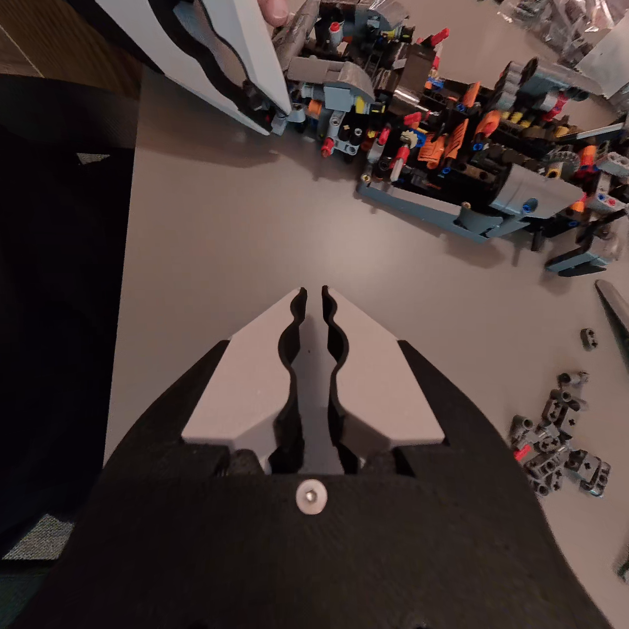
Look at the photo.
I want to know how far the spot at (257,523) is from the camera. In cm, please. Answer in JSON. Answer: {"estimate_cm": 4.6}
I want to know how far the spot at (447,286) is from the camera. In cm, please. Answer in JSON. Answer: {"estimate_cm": 19.0}
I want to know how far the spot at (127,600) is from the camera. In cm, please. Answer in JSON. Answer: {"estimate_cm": 3.8}
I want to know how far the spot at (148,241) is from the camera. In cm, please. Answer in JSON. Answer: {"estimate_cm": 17.1}
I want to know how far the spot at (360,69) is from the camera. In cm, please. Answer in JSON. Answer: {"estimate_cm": 15.0}
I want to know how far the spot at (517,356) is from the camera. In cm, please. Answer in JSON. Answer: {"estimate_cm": 18.6}
